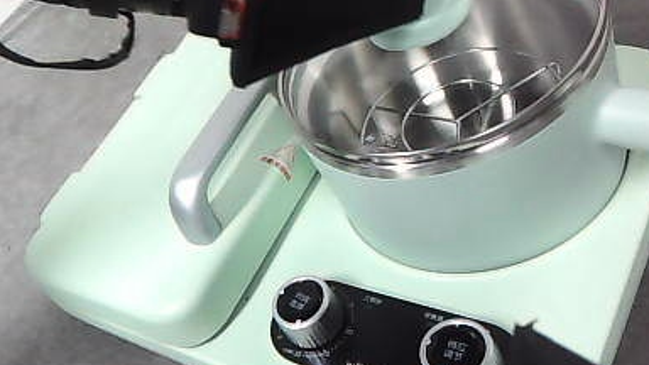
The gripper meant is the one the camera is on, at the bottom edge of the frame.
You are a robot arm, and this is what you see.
The along-axis distance from the fingertips to the chrome handle located at [188, 195] works out to 0.283 m.
The knob located at [308, 310] lies ahead of the gripper tips, along the gripper axis, by 0.232 m.
The left-right offset of the knob located at [308, 310] with respect to the end effector is 0.041 m right.
For alignment with the chrome handle located at [188, 195], the direction of travel is left.
